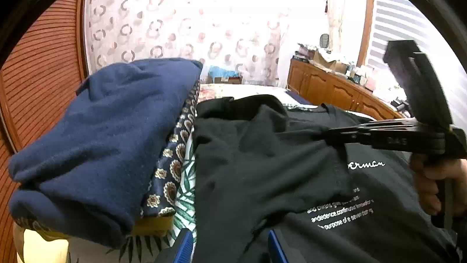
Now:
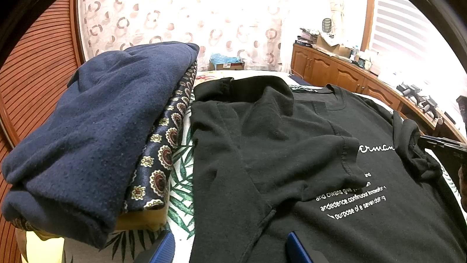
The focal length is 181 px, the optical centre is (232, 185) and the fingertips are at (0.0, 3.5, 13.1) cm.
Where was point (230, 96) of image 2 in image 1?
[230, 113]
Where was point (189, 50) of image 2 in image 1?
[194, 68]
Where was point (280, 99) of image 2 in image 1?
[275, 117]
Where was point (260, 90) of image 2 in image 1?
[256, 108]
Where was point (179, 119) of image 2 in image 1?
[187, 136]
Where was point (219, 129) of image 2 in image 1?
[219, 145]
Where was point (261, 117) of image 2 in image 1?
[256, 134]
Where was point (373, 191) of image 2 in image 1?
[360, 204]
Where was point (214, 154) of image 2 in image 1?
[214, 168]
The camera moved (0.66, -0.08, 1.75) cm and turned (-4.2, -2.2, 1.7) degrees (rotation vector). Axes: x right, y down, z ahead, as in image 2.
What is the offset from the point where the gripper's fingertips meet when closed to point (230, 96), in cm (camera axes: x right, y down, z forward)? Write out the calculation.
Match in image 1: (230, 113)
Lens distortion: small
With the camera's turn undone = (230, 113) rotated by (4.2, 2.2, -1.7) degrees = (235, 97)
Parallax in x = 235 − 230 = 5 px, too small to triangulate
Depth ≈ 21.4 cm
Right of the camera ≈ -0.2 cm
Down from the camera ≈ -11.6 cm
Offset = (right, down, depth) − fingertips = (-0.2, -11.6, 21.4) − (0.0, 3.5, 13.1) = (-0.2, -15.1, 8.3) cm
Would the fingertips close on that exact spot? no
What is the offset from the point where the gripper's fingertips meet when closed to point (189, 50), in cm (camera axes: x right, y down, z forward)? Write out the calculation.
Match in image 1: (194, 68)
Lens distortion: too large to triangulate
Depth ≈ 19.0 cm
Right of the camera ≈ -5.9 cm
Down from the camera ≈ -18.4 cm
Offset = (right, down, depth) − fingertips = (-5.9, -18.4, 19.0) − (0.0, 3.5, 13.1) = (-5.9, -21.9, 5.9) cm
Would the fingertips close on that exact spot? no
